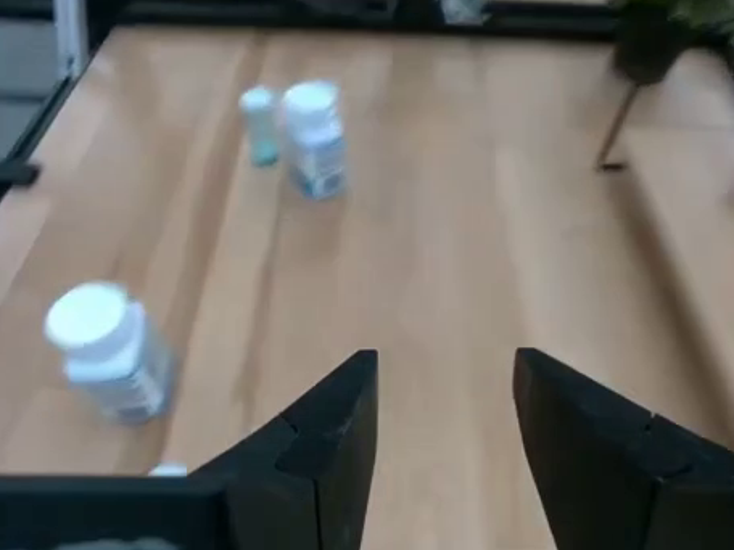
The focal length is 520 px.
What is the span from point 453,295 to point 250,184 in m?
0.204

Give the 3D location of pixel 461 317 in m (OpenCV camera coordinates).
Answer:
(0.068, 0.031, 0.372)

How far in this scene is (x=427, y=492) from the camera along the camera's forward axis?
297 mm

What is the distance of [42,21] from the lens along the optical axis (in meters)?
0.630

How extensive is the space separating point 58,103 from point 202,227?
0.242 m

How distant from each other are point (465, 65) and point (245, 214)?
32.2cm

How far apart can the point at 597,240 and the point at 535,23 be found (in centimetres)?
33.1

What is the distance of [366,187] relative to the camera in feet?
1.500

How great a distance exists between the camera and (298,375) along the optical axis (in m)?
0.344

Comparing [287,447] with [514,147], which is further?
[514,147]

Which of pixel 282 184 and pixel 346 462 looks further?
pixel 282 184

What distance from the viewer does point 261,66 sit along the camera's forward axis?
57.7cm

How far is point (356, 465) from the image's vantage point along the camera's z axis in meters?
0.079

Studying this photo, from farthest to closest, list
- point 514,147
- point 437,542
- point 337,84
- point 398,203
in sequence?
point 337,84 > point 514,147 > point 398,203 > point 437,542

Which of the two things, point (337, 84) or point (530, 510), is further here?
point (337, 84)

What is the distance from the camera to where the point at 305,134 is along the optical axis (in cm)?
40.1

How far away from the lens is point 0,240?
41.5cm

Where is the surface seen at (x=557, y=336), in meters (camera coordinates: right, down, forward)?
(0.136, 0.044, 0.362)

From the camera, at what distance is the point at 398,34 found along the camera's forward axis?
626 mm

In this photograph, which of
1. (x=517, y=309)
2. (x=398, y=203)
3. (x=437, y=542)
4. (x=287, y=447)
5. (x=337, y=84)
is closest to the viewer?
(x=287, y=447)

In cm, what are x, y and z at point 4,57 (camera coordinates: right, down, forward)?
(-39.9, -24.0, 59.1)

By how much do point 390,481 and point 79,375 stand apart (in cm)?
17.9

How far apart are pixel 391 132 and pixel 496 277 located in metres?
0.193
